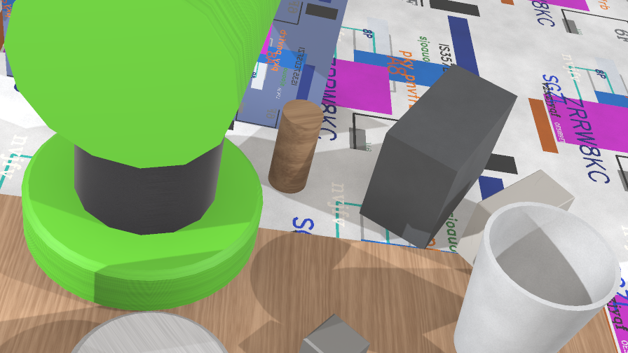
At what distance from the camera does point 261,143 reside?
23.81 inches

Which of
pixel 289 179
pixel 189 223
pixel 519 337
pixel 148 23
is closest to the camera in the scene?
pixel 148 23

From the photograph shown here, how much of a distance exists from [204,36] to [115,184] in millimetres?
128

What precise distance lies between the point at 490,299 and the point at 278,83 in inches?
8.94

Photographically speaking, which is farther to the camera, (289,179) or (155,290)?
(289,179)

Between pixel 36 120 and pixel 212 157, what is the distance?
0.18 m

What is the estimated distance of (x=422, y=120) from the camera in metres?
0.54

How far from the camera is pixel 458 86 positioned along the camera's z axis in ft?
1.88

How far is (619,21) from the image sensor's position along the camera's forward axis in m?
0.84

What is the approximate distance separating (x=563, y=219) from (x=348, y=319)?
13.8cm

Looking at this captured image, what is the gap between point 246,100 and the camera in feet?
1.98

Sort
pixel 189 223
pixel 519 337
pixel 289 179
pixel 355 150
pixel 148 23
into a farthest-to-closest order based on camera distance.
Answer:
pixel 355 150 > pixel 289 179 > pixel 189 223 > pixel 519 337 > pixel 148 23

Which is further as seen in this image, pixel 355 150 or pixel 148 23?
pixel 355 150

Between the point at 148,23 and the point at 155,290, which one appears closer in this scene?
the point at 148,23

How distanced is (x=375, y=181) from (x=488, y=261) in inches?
5.04

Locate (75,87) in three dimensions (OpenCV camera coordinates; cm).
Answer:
(-10.9, -4.1, 38.5)

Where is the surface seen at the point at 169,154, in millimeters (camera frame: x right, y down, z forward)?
(-69, -11, 403)

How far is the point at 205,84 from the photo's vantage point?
0.37 metres

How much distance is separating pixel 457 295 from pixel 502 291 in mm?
100

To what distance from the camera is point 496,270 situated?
43.3cm

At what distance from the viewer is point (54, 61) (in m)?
0.38

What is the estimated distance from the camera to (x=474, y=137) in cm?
53.7

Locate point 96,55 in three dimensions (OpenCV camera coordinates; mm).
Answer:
(-96, -53, 371)
